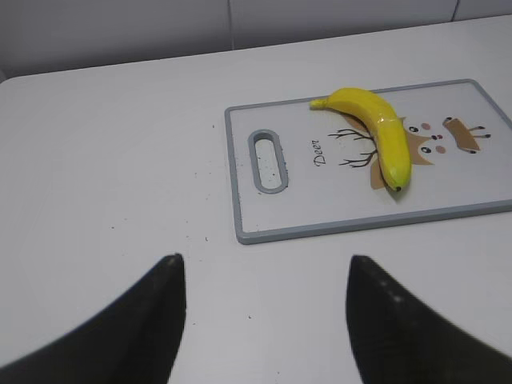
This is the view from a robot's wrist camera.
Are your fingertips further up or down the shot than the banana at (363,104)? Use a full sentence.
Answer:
The fingertips are further down in the shot.
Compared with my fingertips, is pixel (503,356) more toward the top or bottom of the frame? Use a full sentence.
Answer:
Pixel (503,356) is nearer the bottom of the frame than the fingertips.
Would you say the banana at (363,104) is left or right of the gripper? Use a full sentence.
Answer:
In this image, the banana sits on the gripper's right.
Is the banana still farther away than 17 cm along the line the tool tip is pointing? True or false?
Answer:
True
